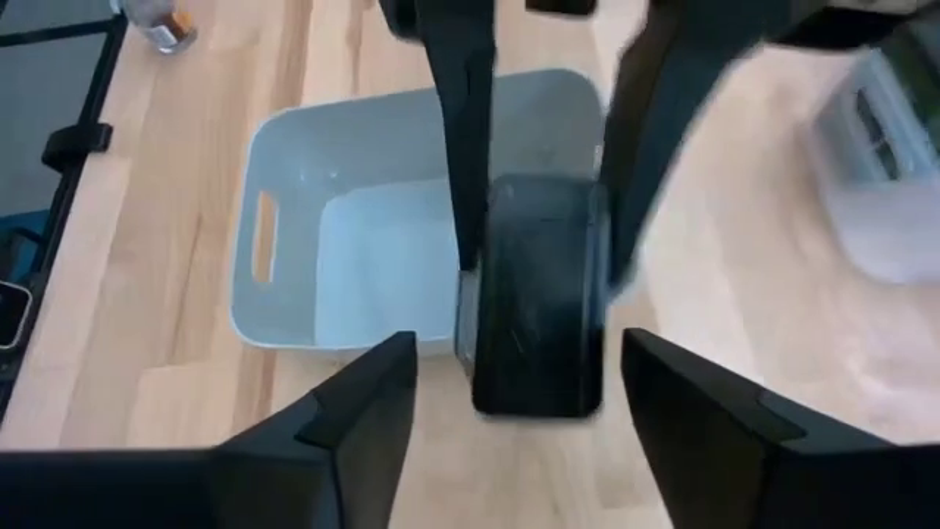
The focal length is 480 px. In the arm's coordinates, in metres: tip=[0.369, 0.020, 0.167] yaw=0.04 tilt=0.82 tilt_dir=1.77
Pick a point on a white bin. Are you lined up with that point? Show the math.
White bin: pixel (347, 162)
Spot straight below the gripper: (519, 347)
Offset right in the picture ≈ -0.118 m
Offset up in the picture ≈ 0.166 m
Picture right, in the arm's axes = (cos(yaw), sin(yaw)) = (cos(0.04), sin(0.04)) = (0.999, 0.040)
Picture up, in the arm's axes = (-sin(yaw), cos(yaw)) = (-0.040, 0.999)
Move = offset right × picture right + offset up × picture up = -0.118 × (0.999, 0.040) + 0.166 × (-0.040, 0.999) = (-0.125, 0.161) m
Target = tip + move = (0.369, 0.020) + (-0.125, 0.161) = (0.244, 0.181) m
Distance to move = √((-0.125)² + 0.161²) = 0.204 m
Lined up (within 0.02 m)? 0.204 ≥ 0.02, so no
